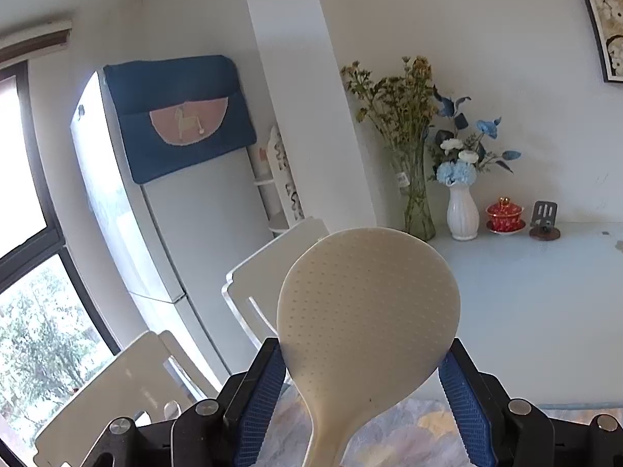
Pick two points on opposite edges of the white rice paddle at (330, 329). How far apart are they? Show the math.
Real span ≈ 6.2 cm
Opposite edges: (283, 285), (404, 398)
Span in pixels = √((404 − 283)² + (398 − 285)²) = 166 px
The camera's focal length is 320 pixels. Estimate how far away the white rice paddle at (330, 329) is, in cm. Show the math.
Depth = focal length × real span / span in pixels = 320 × 6.2 / 166 = 12.0 cm
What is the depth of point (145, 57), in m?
1.092
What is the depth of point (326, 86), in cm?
72.9
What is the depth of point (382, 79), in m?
0.755
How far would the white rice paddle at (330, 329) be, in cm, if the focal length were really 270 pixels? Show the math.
Depth = focal length × real span / span in pixels = 270 × 6.2 / 166 = 10.1 cm
